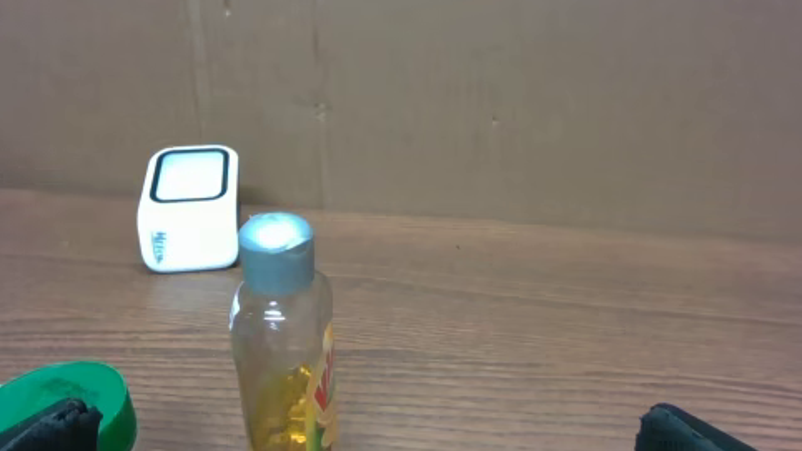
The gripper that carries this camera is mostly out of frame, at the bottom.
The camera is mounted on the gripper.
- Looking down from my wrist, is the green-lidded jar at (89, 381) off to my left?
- Yes.
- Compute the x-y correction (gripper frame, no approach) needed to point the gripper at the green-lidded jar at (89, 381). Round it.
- Left by 0.14m / down by 0.10m.
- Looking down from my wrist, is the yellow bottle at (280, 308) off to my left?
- Yes.
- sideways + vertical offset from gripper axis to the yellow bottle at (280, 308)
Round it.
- Left by 0.04m / down by 0.05m.
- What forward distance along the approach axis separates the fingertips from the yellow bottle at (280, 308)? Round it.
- Approx. 0.12m.
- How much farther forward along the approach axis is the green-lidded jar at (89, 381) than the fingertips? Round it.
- Approx. 0.13m.
